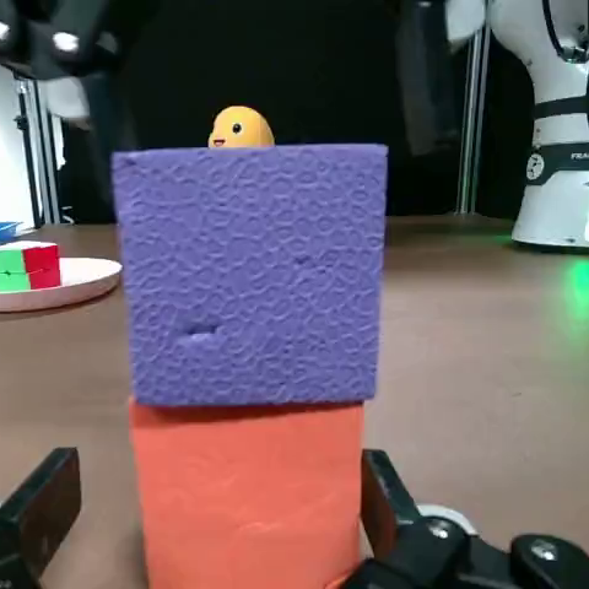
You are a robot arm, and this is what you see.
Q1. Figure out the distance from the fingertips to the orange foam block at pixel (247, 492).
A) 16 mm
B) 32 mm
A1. B) 32 mm

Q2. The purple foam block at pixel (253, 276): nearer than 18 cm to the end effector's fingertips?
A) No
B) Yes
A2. B) Yes

